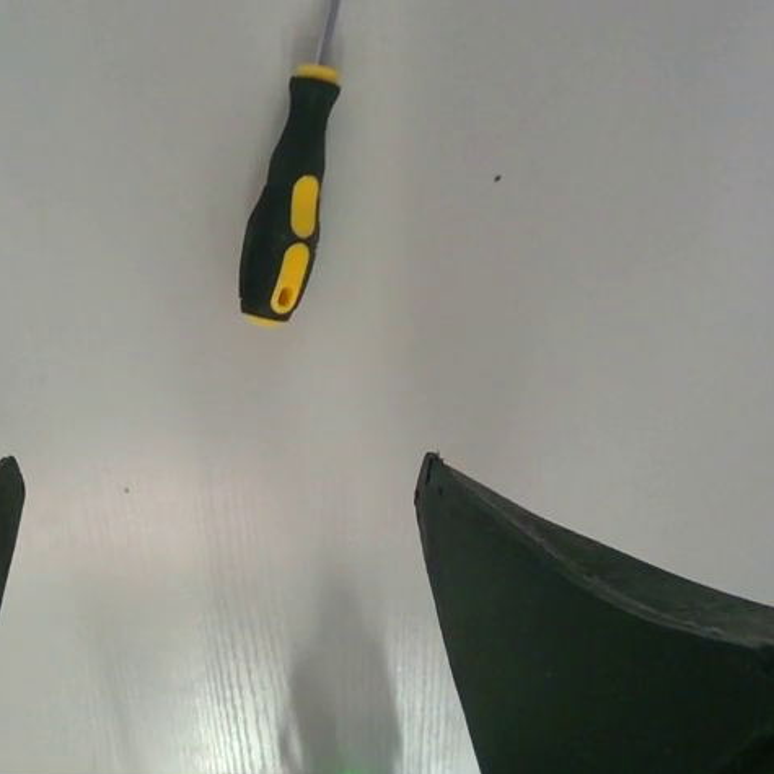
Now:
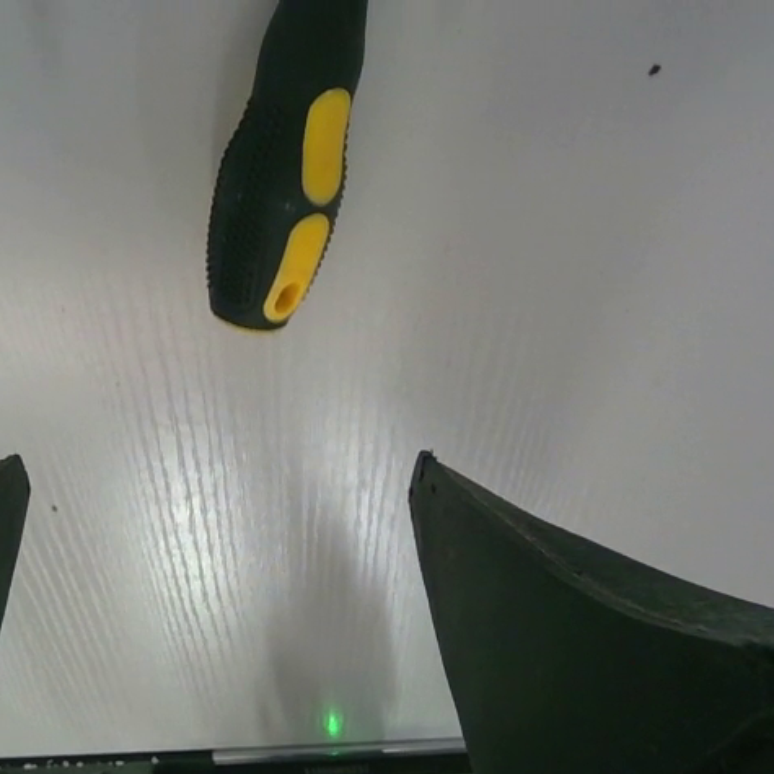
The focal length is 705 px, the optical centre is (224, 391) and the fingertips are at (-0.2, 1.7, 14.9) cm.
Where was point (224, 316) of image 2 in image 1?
[247, 311]
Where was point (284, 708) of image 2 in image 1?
[302, 736]
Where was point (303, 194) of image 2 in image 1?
[292, 230]
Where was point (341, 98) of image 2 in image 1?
[313, 180]
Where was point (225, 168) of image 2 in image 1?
[249, 226]
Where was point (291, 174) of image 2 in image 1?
[284, 219]
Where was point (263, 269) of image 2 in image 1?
[269, 275]
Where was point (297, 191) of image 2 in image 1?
[288, 228]
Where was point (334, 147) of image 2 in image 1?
[310, 205]
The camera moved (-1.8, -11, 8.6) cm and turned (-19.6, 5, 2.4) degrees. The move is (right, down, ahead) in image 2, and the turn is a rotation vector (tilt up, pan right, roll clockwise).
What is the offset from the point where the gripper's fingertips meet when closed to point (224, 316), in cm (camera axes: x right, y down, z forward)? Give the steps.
Match in image 1: (247, 311)
Lens distortion: small
With the camera's turn undone = (247, 311) rotated by (19.6, -5, -2.4) degrees = (175, 46)
Disparity in y = 46 − 316 = -270 px
Pixels from centre = 46 − 391 = -345 px
Depth = (focal length × move down − pixels from centre × move ahead) ÷ disparity = (705 × (-11) − (-345) × 8.6) ÷ (-270) = (-7755 − (-2967)) ÷ (-270) = -4788 ÷ (-270) = 17.7 cm
Right of the camera = (x − centre x) × depth ÷ focal length = (224 − 224) × 17.7 ÷ 705 = 0.0 cm
Down from the camera = (y − centre y) × depth ÷ focal length = (316 − 391) × 17.7 ÷ 705 = -1.9 cm
From the fingertips = (right, down, depth) − fingertips = (0.0, -1.9, 17.7) − (-0.2, 1.7, 14.9) = (0.2, -3.6, 2.8) cm
Between the fingers? no
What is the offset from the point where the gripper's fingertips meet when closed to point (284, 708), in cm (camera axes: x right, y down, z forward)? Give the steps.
Match in image 1: (302, 736)
Lens distortion: small
With the camera's turn undone = (302, 736) rotated by (19.6, -5, -2.4) degrees = (243, 468)
Disparity in y = 468 − 708 = -240 px
Pixels from centre = 468 − 391 = 77 px
Depth = (focal length × move down − pixels from centre × move ahead) ÷ disparity = (705 × (-11) − 77 × 8.6) ÷ (-240) = (-7755 − 662.2) ÷ (-240) = -8417.2 ÷ (-240) = 35.1 cm
Right of the camera = (x − centre x) × depth ÷ focal length = (284 − 224) × 35.1 ÷ 705 = 3.0 cm
Down from the camera = (y − centre y) × depth ÷ focal length = (708 − 391) × 35.1 ÷ 705 = 15.8 cm
From the fingertips = (right, down, depth) − fingertips = (3.0, 15.8, 35.1) − (-0.2, 1.7, 14.9) = (3.2, 14.1, 20.2) cm
Between the fingers? no
